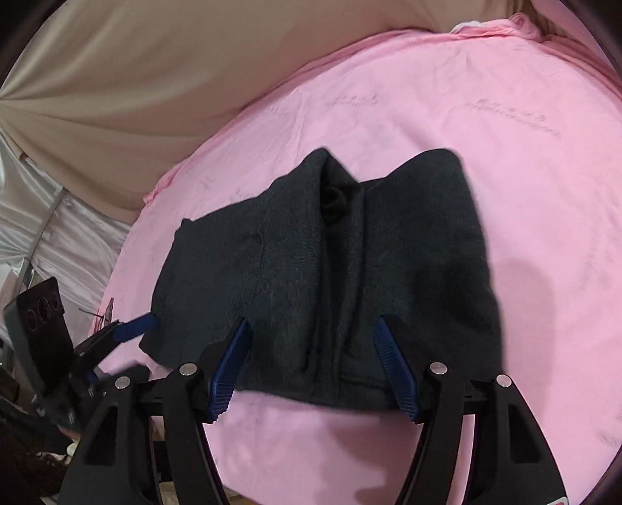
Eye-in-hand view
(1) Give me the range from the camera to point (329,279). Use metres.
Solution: Maybe 0.144 metres.
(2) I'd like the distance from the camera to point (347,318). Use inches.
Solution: Maybe 5.1 inches.
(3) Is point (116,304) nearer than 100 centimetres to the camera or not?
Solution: Yes
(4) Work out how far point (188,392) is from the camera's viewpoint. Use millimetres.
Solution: Its depth is about 61 millimetres.
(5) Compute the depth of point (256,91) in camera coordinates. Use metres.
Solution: That's 0.476 metres.
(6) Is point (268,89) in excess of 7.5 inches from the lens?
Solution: Yes
